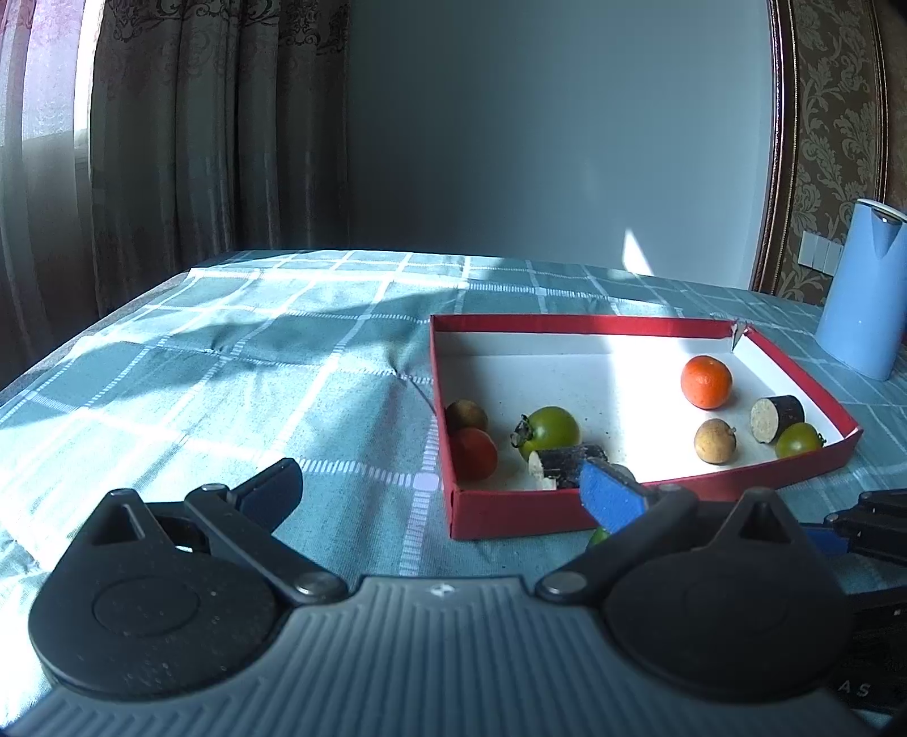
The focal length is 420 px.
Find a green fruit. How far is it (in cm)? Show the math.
Pixel: (546, 428)
Endpoints: (511, 441), (575, 420)
Apparent size = √((575 - 511)² + (441 - 420)²) = 67 px
Real size ≈ 3.6 cm
Distance = focal length × real size / apparent size = 420 × 3.6 / 67 = 22.6 cm
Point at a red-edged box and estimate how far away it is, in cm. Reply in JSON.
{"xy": [612, 369], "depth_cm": 32.7}
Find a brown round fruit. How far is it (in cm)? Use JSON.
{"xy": [716, 441], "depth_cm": 21.7}
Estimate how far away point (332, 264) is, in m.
0.586
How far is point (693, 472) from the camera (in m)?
0.221
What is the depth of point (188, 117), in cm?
64.2
